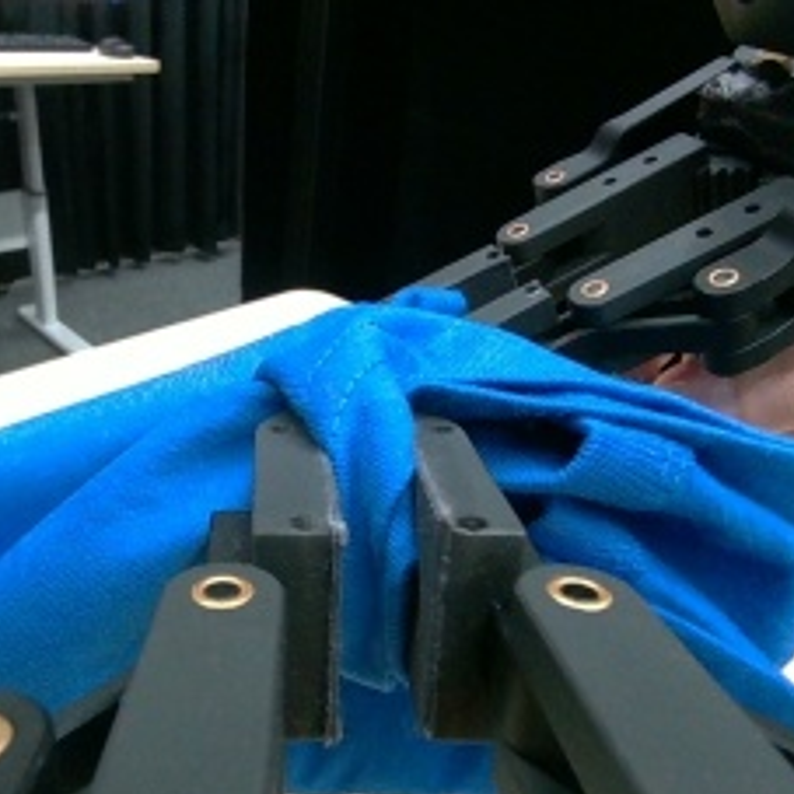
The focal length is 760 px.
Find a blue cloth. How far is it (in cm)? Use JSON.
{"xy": [687, 491], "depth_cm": 9.0}
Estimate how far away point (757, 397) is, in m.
0.154
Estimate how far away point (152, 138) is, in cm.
241.8
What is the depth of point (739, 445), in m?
0.091
